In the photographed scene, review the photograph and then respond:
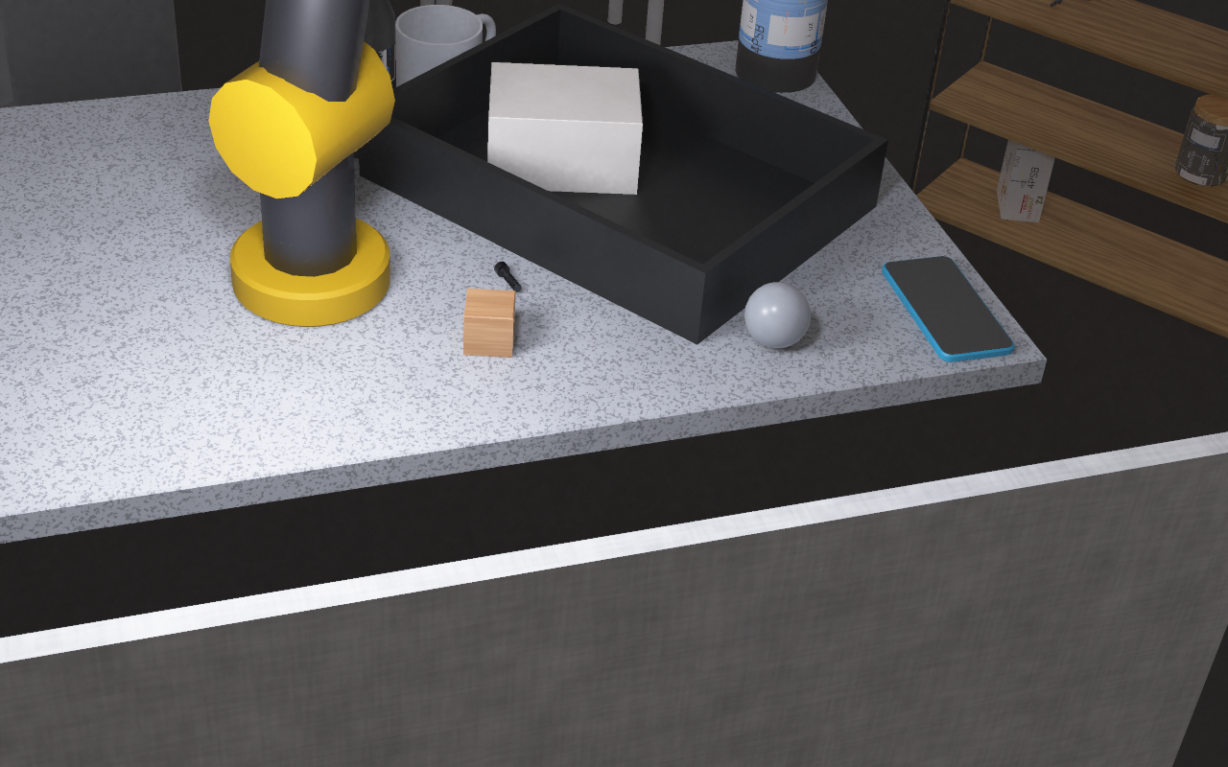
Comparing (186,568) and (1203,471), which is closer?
(1203,471)

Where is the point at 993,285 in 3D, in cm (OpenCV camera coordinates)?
(63.2, -16.4, 300.3)

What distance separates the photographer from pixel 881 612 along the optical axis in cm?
124.7

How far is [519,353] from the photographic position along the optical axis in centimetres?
152.8

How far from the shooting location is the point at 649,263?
154.2 centimetres

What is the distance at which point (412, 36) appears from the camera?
1.859 m

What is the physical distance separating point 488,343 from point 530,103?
0.298 m

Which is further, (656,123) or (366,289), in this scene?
(656,123)

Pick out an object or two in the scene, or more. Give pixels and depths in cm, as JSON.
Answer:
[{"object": "phone", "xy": [947, 309], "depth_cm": 160.4}, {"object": "cube", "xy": [489, 322], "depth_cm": 149.9}]

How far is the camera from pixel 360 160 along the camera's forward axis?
1.720m

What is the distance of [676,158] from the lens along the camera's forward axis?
1788 mm

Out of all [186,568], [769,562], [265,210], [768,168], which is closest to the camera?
[769,562]

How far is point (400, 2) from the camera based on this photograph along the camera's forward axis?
144.59 inches

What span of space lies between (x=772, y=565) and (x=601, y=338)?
41.8 centimetres

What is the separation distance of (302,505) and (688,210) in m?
0.967

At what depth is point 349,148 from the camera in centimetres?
147.2

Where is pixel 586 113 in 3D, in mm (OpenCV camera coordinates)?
(-26, -253, 1690)

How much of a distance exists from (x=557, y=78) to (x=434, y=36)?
19.9 cm
